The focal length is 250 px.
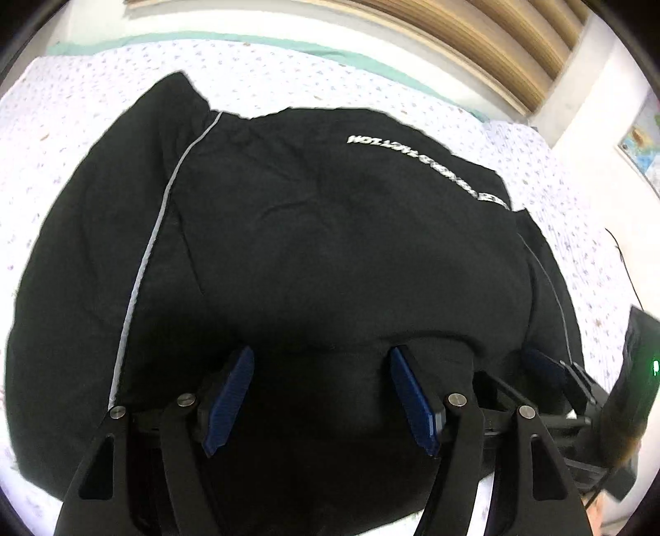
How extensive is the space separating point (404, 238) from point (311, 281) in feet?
0.173

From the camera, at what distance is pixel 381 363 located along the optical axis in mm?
113

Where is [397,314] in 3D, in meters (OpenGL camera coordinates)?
(0.035, -0.018, -0.118)

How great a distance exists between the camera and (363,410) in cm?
10.1

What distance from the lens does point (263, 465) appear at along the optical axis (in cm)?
8.3

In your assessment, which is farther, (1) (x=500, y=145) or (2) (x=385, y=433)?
(1) (x=500, y=145)

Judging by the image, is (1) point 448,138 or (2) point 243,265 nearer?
(2) point 243,265

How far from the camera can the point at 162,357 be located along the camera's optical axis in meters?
0.105

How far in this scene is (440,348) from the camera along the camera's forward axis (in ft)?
0.397

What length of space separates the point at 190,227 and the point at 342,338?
10.5 centimetres

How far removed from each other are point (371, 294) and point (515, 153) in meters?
0.728

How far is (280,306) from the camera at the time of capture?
0.117m

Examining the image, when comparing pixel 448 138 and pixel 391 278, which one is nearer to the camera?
pixel 391 278

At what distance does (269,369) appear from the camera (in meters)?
0.111

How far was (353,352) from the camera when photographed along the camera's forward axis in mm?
115

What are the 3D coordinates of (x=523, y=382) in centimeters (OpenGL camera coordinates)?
(16.1, -8.6, -14.5)

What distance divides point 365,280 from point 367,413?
0.062 metres
